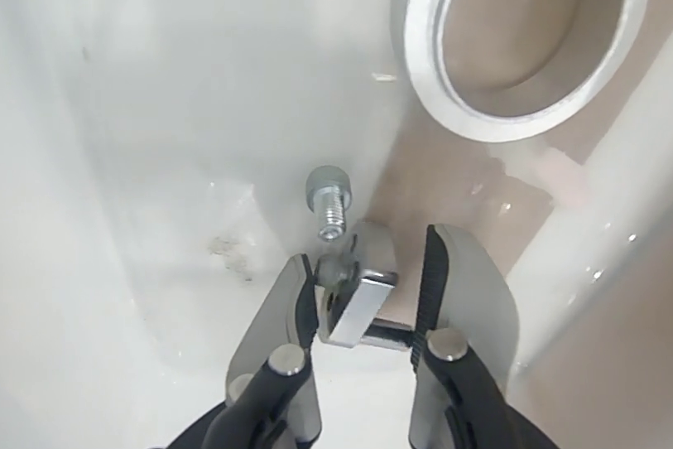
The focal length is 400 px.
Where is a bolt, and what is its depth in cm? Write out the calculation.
Location: (327, 183)
Opposite edges: (329, 166), (329, 241)
Apparent size = 241 − 166 = 75 px
Real size ≈ 2.0 cm
Depth = focal length × real size ÷ apparent size = 400 × 2.0 ÷ 75 = 10.7 cm
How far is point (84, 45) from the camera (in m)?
0.078
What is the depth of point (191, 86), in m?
0.087
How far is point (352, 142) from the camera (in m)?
0.103
